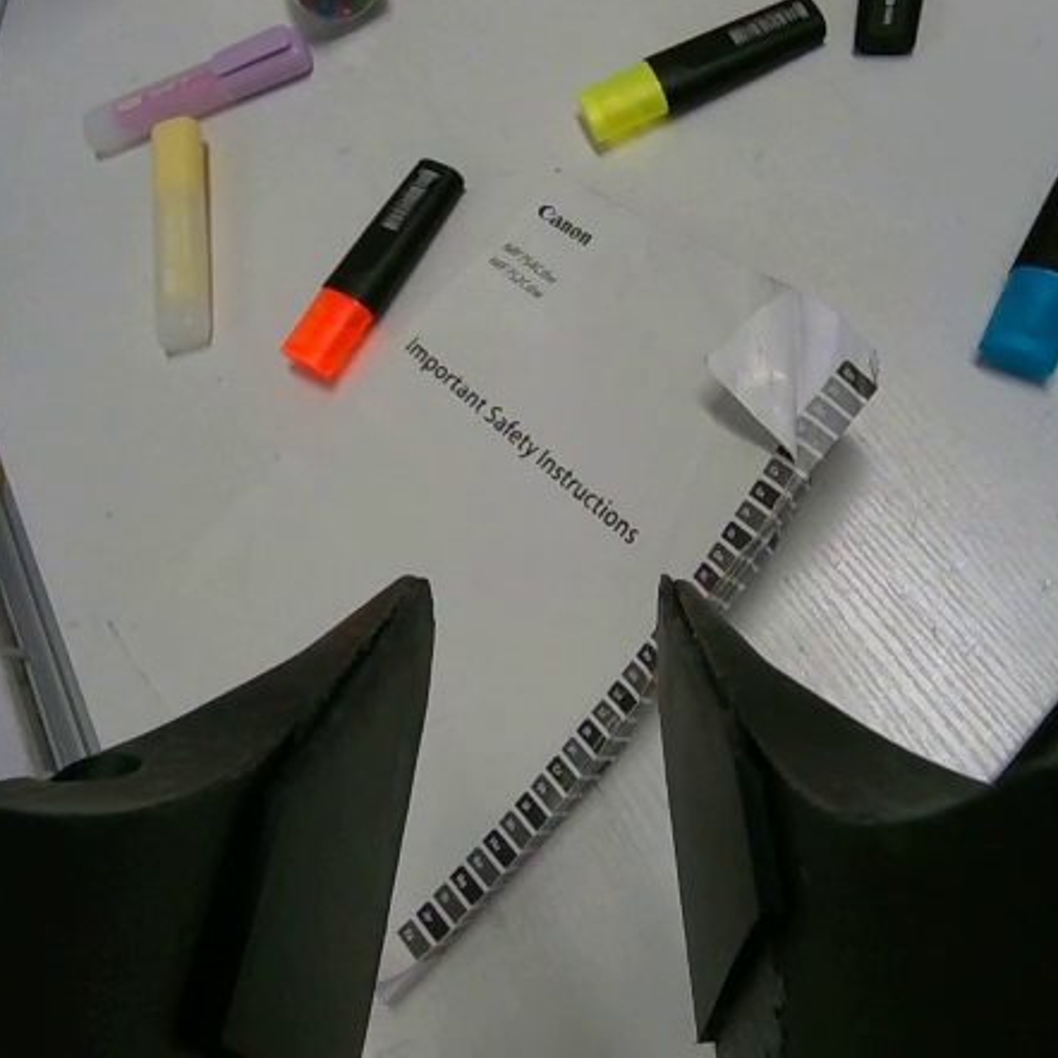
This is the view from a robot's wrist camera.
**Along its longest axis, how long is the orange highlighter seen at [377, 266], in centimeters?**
About 10.5cm

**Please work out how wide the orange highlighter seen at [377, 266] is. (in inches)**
About 1.0in

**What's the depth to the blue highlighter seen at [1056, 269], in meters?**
About 0.319m

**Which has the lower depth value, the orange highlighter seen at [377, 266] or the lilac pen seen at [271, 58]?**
The orange highlighter

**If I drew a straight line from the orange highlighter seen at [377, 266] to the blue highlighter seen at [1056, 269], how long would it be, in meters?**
About 0.256m

